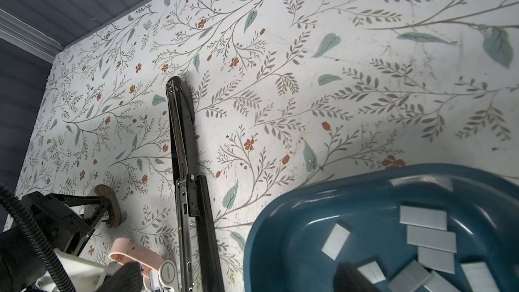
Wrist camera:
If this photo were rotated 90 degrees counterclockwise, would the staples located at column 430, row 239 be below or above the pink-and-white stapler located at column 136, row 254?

above

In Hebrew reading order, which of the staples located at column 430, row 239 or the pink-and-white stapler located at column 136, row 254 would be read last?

the pink-and-white stapler

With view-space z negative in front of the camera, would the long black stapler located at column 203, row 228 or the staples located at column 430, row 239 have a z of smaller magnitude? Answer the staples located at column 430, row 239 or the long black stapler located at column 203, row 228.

the staples

